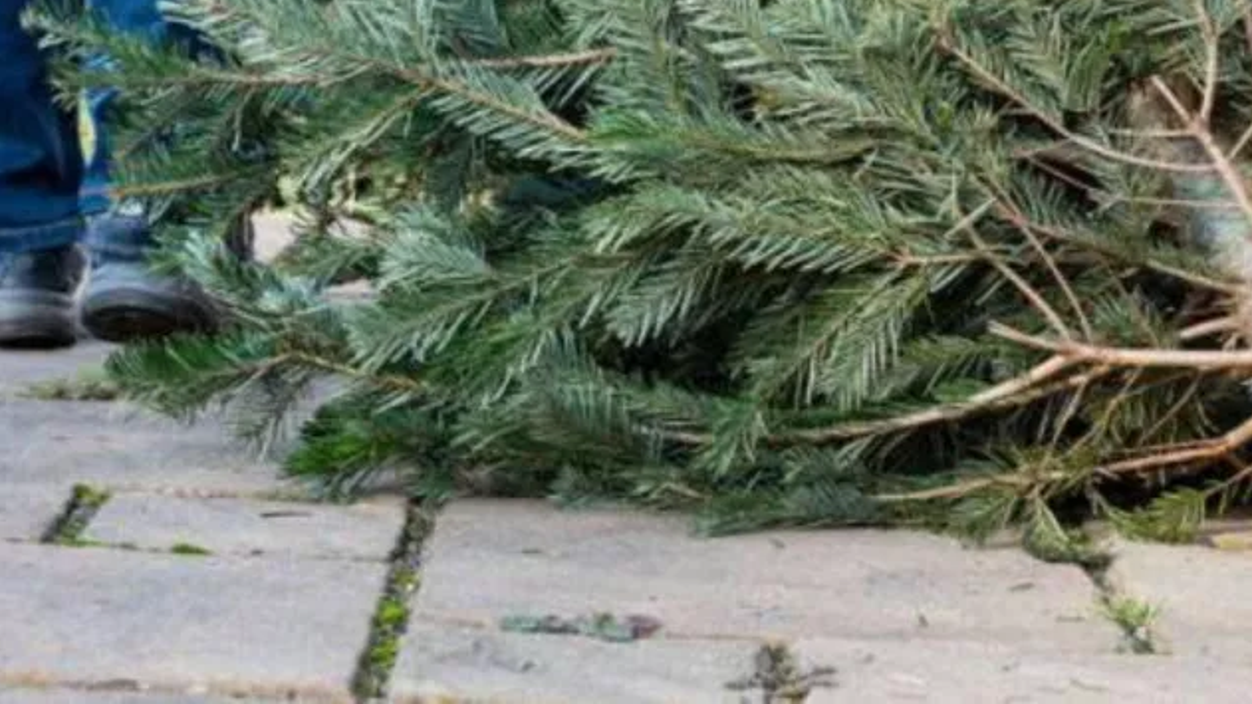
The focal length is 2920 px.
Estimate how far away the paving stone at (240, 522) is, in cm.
272.5
